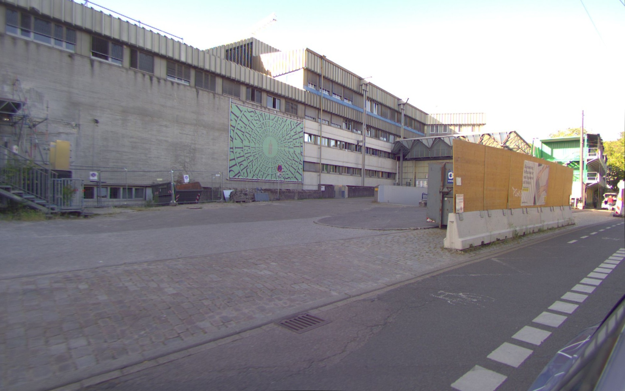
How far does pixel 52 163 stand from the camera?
45.8 ft

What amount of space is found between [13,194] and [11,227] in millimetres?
4082

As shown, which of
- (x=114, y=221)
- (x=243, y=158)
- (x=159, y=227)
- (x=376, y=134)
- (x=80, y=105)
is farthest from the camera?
(x=376, y=134)

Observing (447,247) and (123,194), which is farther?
(123,194)

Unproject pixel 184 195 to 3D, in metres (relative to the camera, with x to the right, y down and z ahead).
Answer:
(-7.59, 0.19, 19.75)

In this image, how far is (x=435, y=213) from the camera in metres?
13.5

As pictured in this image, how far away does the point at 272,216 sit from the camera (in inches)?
611

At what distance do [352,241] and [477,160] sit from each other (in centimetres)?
454

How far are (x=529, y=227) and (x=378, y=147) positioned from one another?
35.5 m

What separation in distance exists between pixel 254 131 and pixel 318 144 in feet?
31.4

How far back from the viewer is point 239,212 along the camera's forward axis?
53.0ft

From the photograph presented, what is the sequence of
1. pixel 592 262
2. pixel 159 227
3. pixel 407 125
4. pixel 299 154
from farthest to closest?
pixel 407 125 → pixel 299 154 → pixel 159 227 → pixel 592 262

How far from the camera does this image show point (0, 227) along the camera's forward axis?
29.4ft

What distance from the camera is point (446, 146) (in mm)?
44998

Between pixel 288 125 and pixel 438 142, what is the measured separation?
24137mm

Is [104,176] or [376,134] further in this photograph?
[376,134]

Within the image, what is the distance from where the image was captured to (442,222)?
43.0ft

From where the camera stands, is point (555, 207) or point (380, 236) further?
point (555, 207)

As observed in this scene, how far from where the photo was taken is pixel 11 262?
19.5 ft

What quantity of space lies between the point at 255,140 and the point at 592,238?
24111 mm

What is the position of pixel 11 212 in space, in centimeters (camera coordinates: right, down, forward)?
(-978, 67, 1066)

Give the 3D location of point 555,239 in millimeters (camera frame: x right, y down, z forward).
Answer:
(8694, 1610, 11349)

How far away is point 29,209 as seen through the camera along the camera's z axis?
36.3ft
